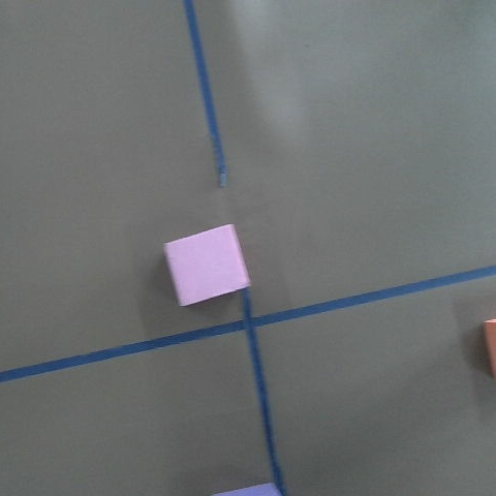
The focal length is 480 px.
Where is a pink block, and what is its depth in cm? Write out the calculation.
Pixel: (206, 262)
Edges: (172, 275), (241, 254)
Apparent size = √((241 − 172)² + (275 − 254)²) = 72 px
Actual size ≈ 6.5 cm
Distance = focal length × actual size ÷ apparent size = 480 × 6.5 ÷ 72 = 43.3 cm
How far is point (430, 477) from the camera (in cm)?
48.0
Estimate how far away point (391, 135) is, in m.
0.517
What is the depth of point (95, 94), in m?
0.501
